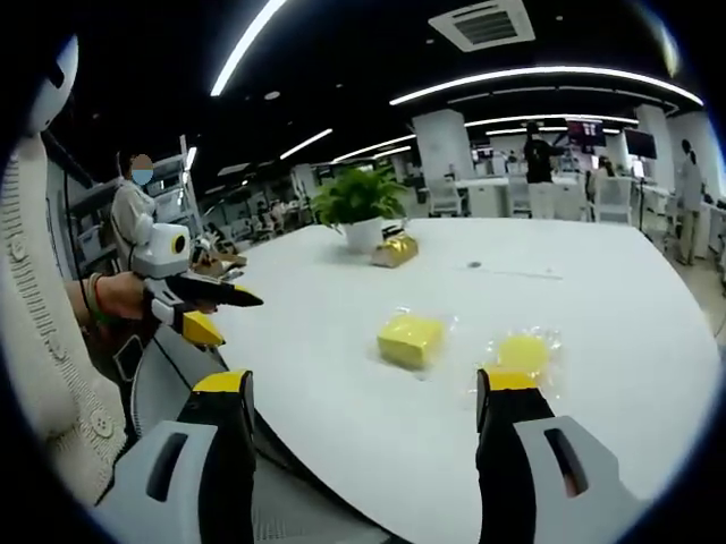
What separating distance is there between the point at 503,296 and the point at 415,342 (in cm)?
25.0

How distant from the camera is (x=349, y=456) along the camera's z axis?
0.705ft

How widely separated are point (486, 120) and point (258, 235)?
5914 millimetres

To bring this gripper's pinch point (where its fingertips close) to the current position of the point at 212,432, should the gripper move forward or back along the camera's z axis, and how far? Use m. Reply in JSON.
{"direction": "back", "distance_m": 0.074}

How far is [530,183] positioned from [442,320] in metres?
2.796

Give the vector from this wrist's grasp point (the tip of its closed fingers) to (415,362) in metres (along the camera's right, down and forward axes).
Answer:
(0.064, 0.081, 0.201)

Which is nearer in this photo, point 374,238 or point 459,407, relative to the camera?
point 459,407

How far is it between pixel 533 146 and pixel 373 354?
2945 mm

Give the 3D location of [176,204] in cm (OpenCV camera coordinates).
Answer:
(-180.5, -62.0, 171.3)

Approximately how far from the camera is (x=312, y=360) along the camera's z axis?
1.321ft

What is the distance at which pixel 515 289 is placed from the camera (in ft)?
1.480

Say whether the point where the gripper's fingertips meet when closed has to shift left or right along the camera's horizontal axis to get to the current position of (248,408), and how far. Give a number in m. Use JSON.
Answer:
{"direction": "left", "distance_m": 0.062}

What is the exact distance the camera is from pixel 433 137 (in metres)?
4.682

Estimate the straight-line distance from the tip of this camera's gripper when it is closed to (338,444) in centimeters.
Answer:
19.5

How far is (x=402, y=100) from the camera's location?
347.1 centimetres

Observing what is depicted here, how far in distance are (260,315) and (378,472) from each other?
0.539 m

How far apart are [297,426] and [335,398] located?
71 millimetres

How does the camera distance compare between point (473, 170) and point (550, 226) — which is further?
point (473, 170)

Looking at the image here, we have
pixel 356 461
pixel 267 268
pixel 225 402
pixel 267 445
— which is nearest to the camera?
pixel 225 402

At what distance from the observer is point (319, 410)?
0.955ft

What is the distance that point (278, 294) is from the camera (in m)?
0.748

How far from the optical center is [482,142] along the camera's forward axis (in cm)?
466.9

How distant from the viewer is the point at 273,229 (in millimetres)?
4779

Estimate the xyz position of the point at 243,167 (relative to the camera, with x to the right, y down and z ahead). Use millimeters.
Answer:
(-2869, -2416, 4781)

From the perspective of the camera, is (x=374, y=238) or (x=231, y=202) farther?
(x=231, y=202)

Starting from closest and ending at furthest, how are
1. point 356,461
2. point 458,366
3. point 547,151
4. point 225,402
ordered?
point 225,402 → point 356,461 → point 458,366 → point 547,151

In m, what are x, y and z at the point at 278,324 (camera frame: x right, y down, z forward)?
(-0.212, 0.137, 0.553)
